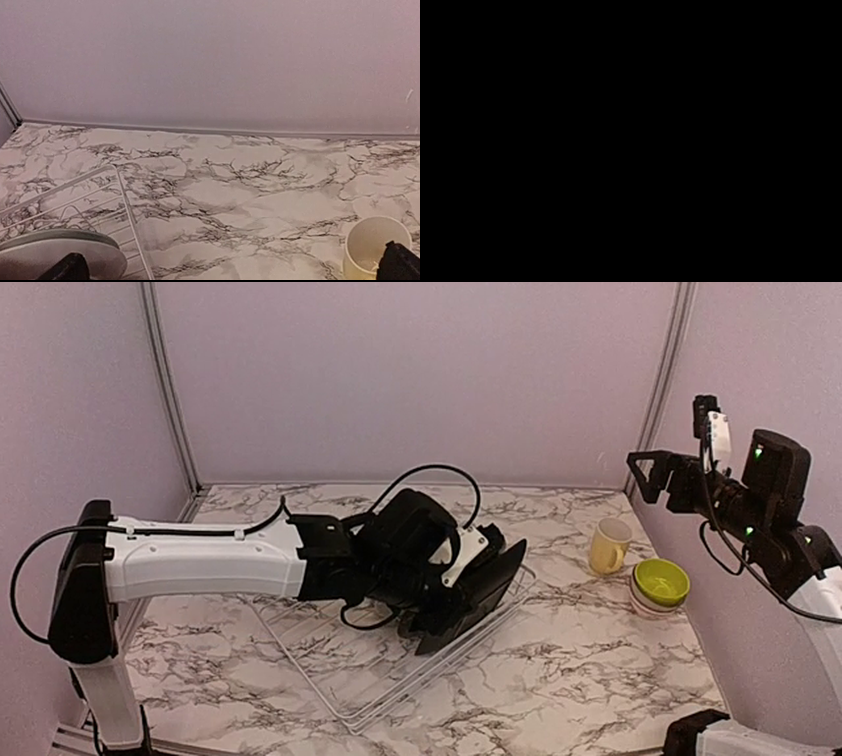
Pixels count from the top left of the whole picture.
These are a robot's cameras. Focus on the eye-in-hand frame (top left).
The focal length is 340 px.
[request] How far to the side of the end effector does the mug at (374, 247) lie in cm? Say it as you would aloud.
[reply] Nineteen centimetres to the right.
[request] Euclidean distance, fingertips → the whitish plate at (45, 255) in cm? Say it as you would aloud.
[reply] Thirty centimetres.
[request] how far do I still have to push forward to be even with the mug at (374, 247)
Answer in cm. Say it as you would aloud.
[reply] Twenty centimetres.
